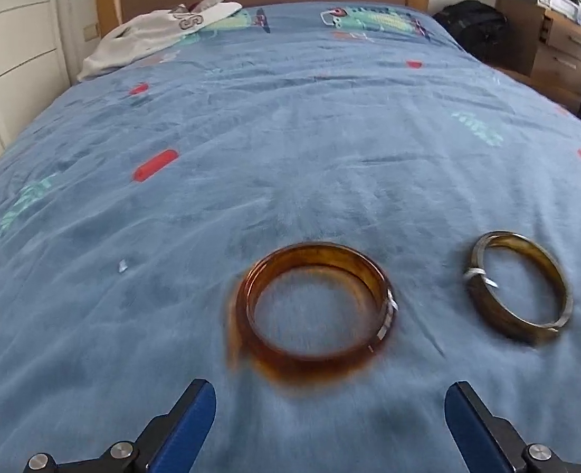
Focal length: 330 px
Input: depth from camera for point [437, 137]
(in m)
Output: 0.289m
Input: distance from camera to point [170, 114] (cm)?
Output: 36.8cm
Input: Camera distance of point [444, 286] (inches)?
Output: 6.1in
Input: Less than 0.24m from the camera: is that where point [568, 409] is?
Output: yep
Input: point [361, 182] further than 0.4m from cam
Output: nope
